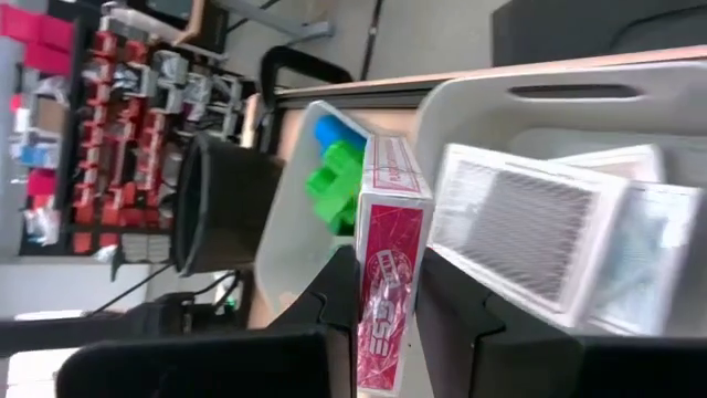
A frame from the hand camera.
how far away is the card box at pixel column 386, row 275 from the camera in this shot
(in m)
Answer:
0.098 meters
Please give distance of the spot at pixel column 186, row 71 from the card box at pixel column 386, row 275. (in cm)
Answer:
212.5 centimeters
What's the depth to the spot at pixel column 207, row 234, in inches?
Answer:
14.6 inches
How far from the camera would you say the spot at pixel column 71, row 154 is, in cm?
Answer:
175.3 centimeters
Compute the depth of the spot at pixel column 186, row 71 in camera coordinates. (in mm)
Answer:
1884 millimeters
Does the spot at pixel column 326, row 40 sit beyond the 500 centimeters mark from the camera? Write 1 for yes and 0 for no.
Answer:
0
